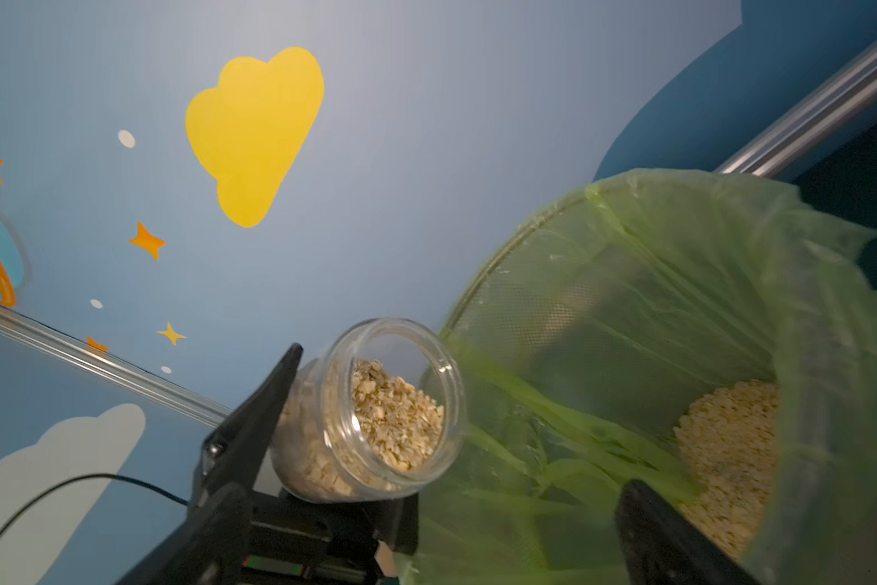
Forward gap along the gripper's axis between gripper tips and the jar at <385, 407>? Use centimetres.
Approx. 8.3 cm.
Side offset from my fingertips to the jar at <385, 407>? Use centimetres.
Estimate: 2.0 cm to the left.
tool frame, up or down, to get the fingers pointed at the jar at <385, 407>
Go down.
